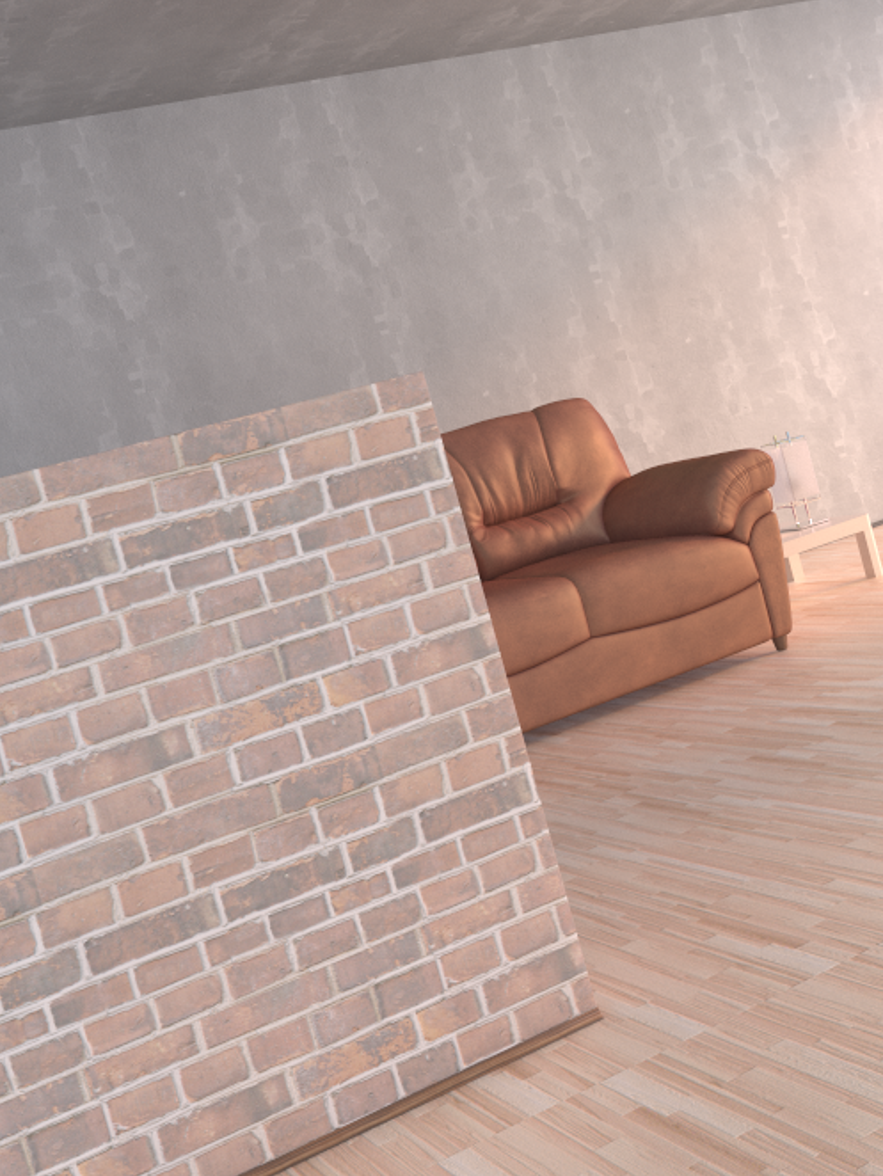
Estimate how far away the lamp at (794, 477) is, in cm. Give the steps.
Endpoints: (784, 438), (802, 527)
Physical span: about 35.3 cm
Span in the image = sqrt((802 - 784)^2 + (527 - 438)^2) = 91 px
Focal length: about 1580 px
Depth = focal length * physical span / span in the image = 1580 * 35.3 / 91 = 612.9 cm
